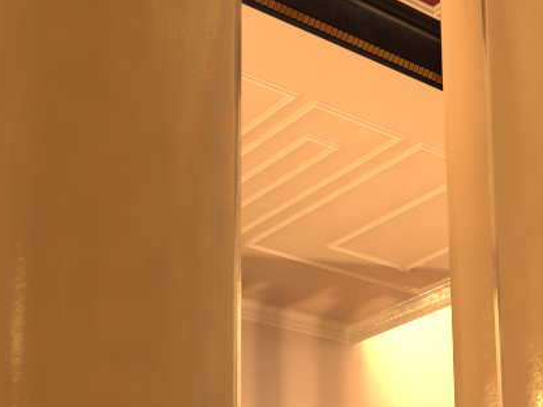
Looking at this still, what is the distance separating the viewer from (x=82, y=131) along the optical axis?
3.73 ft

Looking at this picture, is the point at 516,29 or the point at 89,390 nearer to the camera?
the point at 516,29

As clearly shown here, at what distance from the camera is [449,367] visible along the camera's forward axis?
1358 centimetres

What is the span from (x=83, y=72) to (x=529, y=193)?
72 centimetres

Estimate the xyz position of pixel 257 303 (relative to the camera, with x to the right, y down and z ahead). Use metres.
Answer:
(-0.15, 1.04, 12.04)

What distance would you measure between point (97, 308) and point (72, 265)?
0.05 metres

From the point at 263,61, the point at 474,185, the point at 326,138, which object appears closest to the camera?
the point at 474,185

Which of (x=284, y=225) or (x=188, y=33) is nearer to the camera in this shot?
(x=188, y=33)

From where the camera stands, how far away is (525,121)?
0.53 m

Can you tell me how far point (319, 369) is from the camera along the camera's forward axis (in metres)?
12.3

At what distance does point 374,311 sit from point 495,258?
38.9ft

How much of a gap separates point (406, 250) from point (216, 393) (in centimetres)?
981

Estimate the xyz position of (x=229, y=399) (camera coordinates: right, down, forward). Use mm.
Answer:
(-41, 195, 1142)

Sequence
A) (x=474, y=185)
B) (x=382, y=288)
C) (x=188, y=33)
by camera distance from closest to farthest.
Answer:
(x=188, y=33) < (x=474, y=185) < (x=382, y=288)

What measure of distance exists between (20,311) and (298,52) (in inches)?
271

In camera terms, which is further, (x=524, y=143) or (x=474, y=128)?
(x=474, y=128)

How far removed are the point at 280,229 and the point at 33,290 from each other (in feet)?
30.6

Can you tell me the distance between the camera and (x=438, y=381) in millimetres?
13373

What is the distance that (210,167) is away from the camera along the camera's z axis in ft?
3.96

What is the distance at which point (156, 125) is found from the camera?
1169mm

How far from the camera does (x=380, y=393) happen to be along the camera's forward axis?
1275 cm

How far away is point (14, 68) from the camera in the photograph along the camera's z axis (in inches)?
45.9

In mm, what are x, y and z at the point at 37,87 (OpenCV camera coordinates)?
(-227, -106, 1154)
